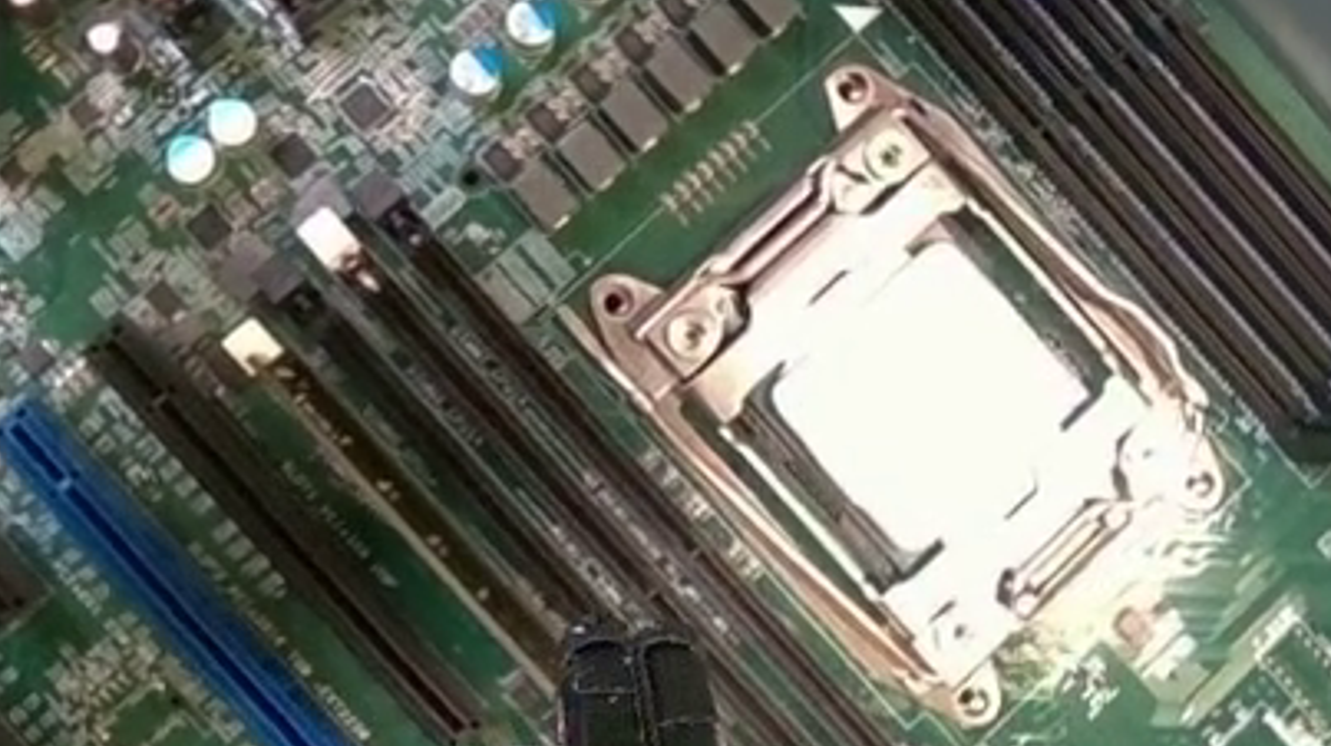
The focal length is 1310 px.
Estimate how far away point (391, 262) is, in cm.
22.3
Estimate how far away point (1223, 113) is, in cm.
22.9
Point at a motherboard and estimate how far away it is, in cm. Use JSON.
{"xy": [444, 295], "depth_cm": 22.2}
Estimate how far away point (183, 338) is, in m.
0.221
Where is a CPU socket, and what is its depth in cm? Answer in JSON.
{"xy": [936, 417], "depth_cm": 22.1}
